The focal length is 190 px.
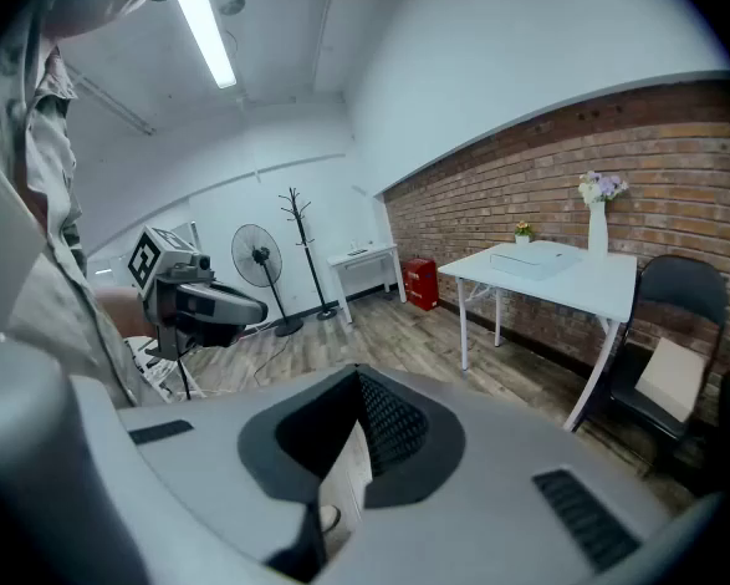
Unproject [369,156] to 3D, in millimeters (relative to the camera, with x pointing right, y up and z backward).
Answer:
(79, 1818, -2163)

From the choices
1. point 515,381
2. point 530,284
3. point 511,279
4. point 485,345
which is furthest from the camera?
point 485,345

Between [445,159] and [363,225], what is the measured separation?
1.607 metres

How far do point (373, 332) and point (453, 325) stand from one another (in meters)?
0.805

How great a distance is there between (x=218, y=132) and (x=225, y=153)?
0.402 metres

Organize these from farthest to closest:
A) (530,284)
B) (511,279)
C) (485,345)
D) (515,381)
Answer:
(485,345)
(515,381)
(511,279)
(530,284)

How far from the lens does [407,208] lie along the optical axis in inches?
83.22

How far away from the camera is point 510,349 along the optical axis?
1.218m

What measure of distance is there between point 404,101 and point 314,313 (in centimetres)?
281.7

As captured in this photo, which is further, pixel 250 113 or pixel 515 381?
pixel 250 113

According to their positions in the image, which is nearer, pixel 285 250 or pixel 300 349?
pixel 300 349

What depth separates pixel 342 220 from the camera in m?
2.615

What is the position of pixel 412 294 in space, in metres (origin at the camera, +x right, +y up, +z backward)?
(0.580, -0.026, -2.291)

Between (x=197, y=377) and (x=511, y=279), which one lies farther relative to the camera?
(x=197, y=377)

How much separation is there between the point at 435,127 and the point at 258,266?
2.511m

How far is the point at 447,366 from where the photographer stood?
4.258 ft

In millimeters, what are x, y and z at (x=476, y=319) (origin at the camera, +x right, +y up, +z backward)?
(1035, -261, -1620)

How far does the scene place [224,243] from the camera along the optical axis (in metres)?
2.182

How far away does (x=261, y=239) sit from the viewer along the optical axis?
225.5 centimetres

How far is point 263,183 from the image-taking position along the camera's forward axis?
214.2cm

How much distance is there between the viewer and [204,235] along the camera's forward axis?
206.7 cm

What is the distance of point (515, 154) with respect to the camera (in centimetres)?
77.1

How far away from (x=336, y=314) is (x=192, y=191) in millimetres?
2766
